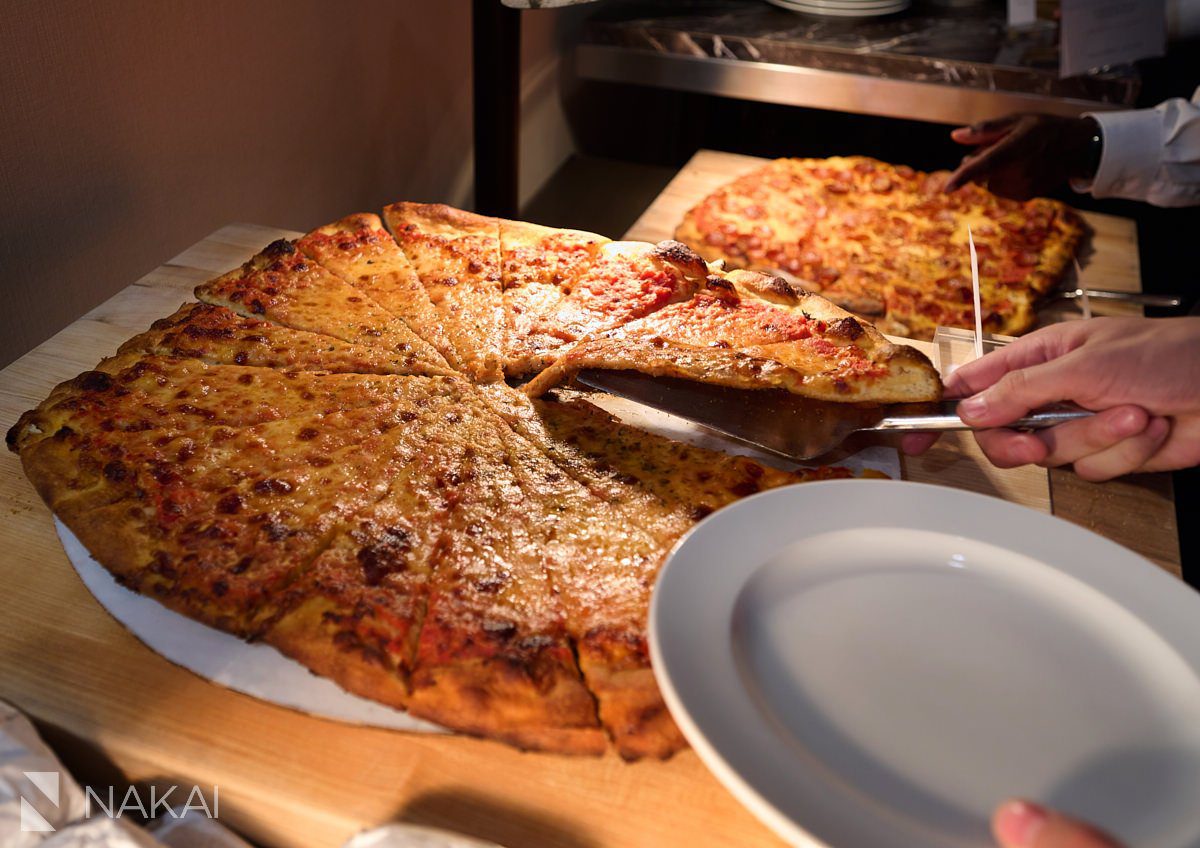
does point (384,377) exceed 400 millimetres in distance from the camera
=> Yes
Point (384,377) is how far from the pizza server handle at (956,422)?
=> About 30.2 centimetres
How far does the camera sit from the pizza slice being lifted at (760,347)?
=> About 78.1 centimetres
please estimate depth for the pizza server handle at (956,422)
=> About 69.8 centimetres
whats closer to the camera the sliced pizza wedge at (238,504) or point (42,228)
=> The sliced pizza wedge at (238,504)
